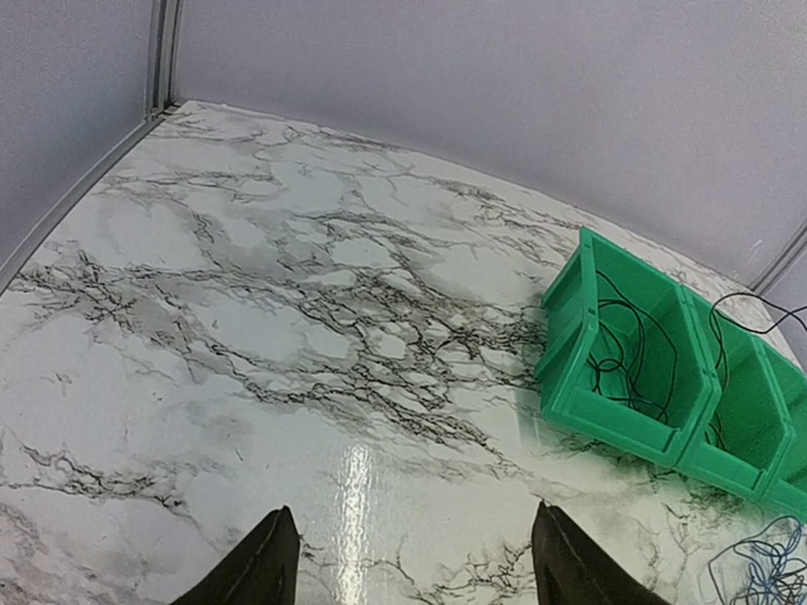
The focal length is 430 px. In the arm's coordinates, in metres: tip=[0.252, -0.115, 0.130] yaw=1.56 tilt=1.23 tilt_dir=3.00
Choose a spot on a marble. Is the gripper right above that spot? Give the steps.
Marble: pixel (284, 311)
Where the gripper would land: (332, 587)
Gap right in the image ≈ -0.052 m
Gap up in the image ≈ 0.173 m
Image right, in the arm's axes = (cos(yaw), sin(yaw)) = (cos(1.56), sin(1.56)) = (0.011, 1.000)
Image up, in the arm's axes = (-sin(yaw), cos(yaw)) = (-1.000, 0.011)
Move = gap right × image right + gap up × image up = -0.052 × (0.011, 1.000) + 0.173 × (-1.000, 0.011) = (-0.174, -0.050) m
New position = tip + move = (0.252, -0.115) + (-0.174, -0.050) = (0.078, -0.165) m
Distance to move = √((-0.174)² + (-0.050)²) = 0.181 m
Lined up (within 0.02 m)? 0.181 ≥ 0.02, so no
